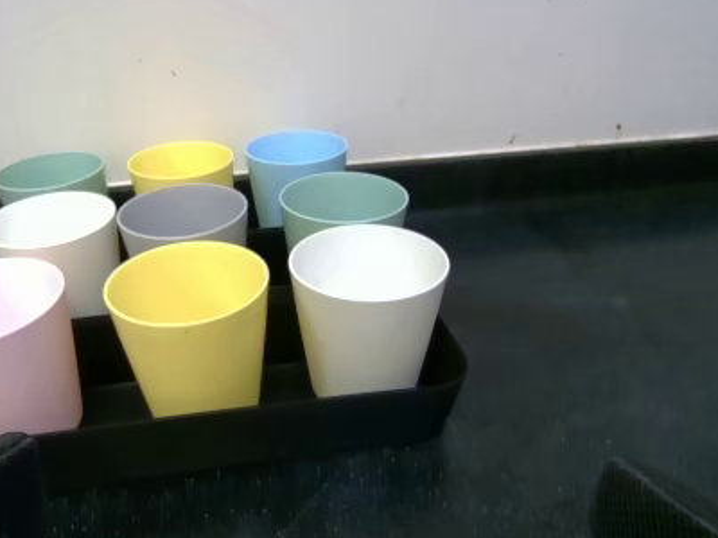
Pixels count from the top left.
If crop_x is updated from the green cup at pixel x=332, y=199's center x to the yellow cup at pixel x=185, y=291's center x, does the crop move toward the right or left? Answer: left
If x runs from the photo's left edge rightward, is the grey cup at pixel x=185, y=212's x minus the green cup at pixel x=332, y=199's x negative? Answer: yes
Moving the yellow cup at pixel x=185, y=291 away from the photo's centre by pushing: which side is the pusher on, left or right? Answer: right
